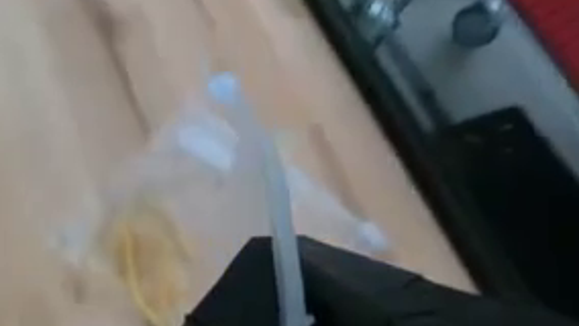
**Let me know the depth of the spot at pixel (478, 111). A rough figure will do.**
69 inches

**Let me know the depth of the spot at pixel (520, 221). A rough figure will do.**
29 inches

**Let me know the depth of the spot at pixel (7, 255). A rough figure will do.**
13 inches

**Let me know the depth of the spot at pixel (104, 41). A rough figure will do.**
17 inches

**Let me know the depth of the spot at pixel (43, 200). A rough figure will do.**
14 inches

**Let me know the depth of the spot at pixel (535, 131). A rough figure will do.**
33 inches

